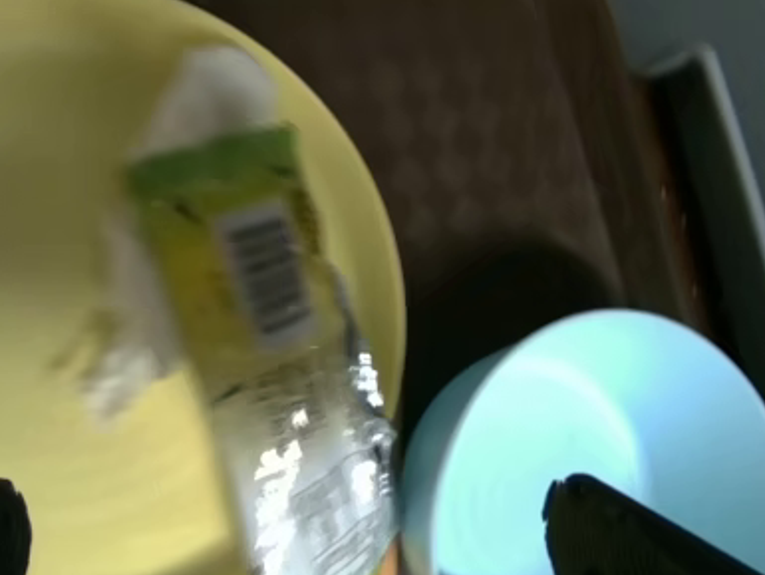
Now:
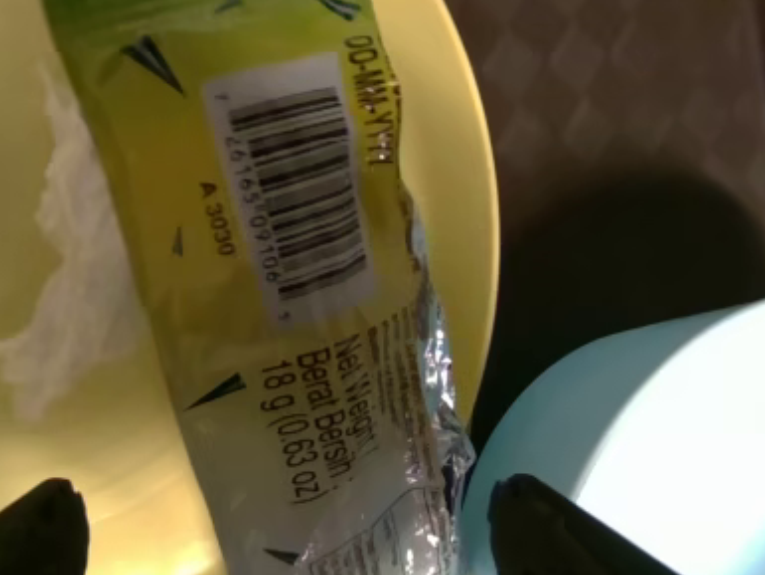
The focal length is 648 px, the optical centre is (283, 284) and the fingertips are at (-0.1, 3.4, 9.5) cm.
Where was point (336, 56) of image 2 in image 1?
[282, 198]
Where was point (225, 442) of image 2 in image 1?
[235, 421]
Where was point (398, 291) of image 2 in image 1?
[329, 328]
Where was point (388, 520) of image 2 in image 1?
[338, 472]
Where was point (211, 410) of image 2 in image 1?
[227, 403]
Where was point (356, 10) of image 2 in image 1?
[291, 173]
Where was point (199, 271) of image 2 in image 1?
[215, 322]
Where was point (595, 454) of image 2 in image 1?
[459, 423]
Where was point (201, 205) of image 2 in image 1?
[214, 285]
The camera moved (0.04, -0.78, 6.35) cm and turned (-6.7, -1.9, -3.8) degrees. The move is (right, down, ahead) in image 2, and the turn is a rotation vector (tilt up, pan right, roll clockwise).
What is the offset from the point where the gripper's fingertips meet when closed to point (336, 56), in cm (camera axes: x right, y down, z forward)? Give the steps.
Same point in image 1: (282, 198)
Lens distortion: small
Corrected for the turn = (282, 198) rotated by (6.7, 1.9, 3.8) degrees = (312, 120)
Disparity in y = 120 − 56 = 64 px
Pixels from centre = 120 − 284 = -164 px
Depth = (focal length × move down − pixels from centre × move ahead) ÷ disparity = (648 × (-0.78) − (-164) × 6.35) ÷ 64 = (-505.44 − (-1041.4)) ÷ 64 = 535.96 ÷ 64 = 8.4 cm
Right of the camera = (x − centre x) × depth ÷ focal length = (336 − 283) × 8.4 ÷ 648 = 0.7 cm
Down from the camera = (y − centre y) × depth ÷ focal length = (56 − 284) × 8.4 ÷ 648 = -3.0 cm
From the fingertips = (right, down, depth) − fingertips = (0.7, -3.0, 8.4) − (-0.1, 3.4, 9.5) = (0.8, -6.4, -1.1) cm
Would closing now pinch that exact spot? no
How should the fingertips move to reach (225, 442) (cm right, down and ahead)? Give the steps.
Same point in image 1: (235, 421)
Lens distortion: small
Corrected for the turn = (235, 421) rotated by (6.7, 1.9, 3.8) degrees = (251, 341)
Disparity in y = 341 − 442 = -101 px
Pixels from centre = 341 − 284 = 57 px
Depth = (focal length × move down − pixels from centre × move ahead) ÷ disparity = (648 × (-0.78) − 57 × 6.35) ÷ (-101) = (-505.44 − 361.95) ÷ (-101) = -867.39 ÷ (-101) = 8.6 cm
Right of the camera = (x − centre x) × depth ÷ focal length = (225 − 283) × 8.6 ÷ 648 = -0.8 cm
Down from the camera = (y − centre y) × depth ÷ focal length = (442 − 284) × 8.6 ÷ 648 = 2.1 cm
From the fingertips = (right, down, depth) − fingertips = (-0.8, 2.1, 8.6) − (-0.1, 3.4, 9.5) = (-0.7, -1.3, -0.9) cm
Would closing now pinch that exact spot? maybe
